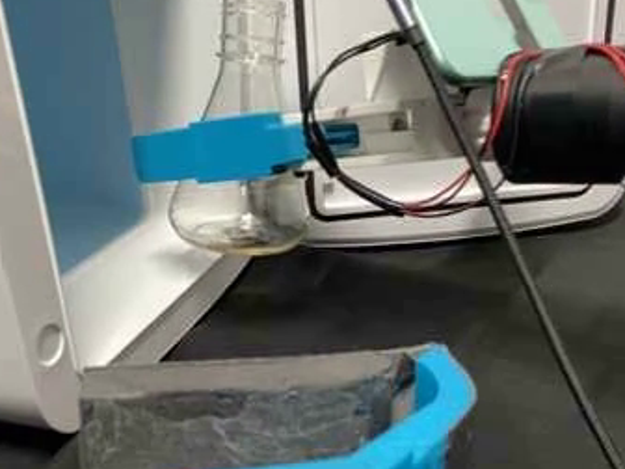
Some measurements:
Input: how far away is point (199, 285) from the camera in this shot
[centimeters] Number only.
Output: 50.5
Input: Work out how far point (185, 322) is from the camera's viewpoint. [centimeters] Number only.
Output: 48.9
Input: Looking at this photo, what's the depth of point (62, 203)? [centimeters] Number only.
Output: 51.5
